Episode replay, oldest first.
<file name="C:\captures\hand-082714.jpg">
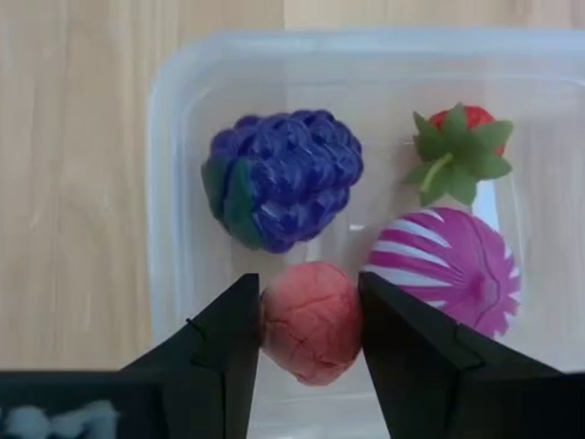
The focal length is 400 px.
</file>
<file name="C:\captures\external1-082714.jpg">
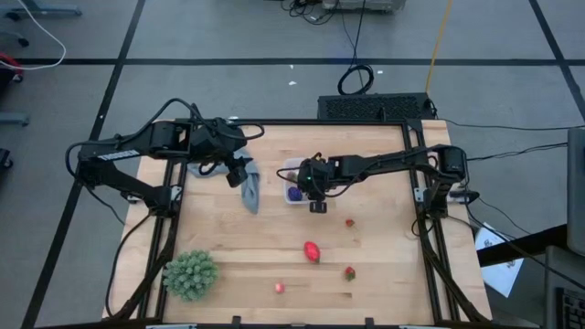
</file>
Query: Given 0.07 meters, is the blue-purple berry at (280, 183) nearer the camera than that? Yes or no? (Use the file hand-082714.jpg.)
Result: No
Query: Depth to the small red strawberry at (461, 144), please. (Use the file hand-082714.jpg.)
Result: Approx. 0.150 meters
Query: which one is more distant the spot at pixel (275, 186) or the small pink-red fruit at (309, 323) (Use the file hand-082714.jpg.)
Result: The spot at pixel (275, 186)
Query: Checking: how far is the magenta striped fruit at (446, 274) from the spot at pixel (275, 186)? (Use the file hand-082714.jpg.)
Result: Approx. 0.063 meters
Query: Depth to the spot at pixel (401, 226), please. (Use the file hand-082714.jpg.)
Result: Approx. 0.143 meters
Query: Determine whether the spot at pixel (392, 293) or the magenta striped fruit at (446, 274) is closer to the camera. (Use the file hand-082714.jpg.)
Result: The spot at pixel (392, 293)
